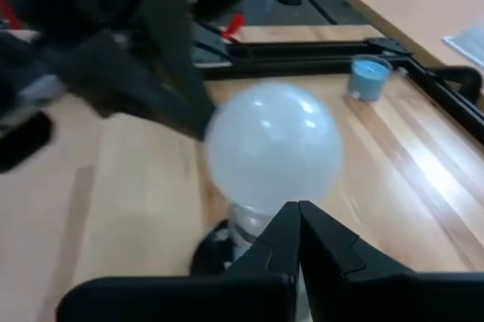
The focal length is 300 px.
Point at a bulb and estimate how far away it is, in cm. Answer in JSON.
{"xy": [274, 143], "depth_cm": 12.5}
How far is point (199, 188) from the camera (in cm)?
27.2
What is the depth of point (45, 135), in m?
0.163
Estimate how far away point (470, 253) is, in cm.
24.8
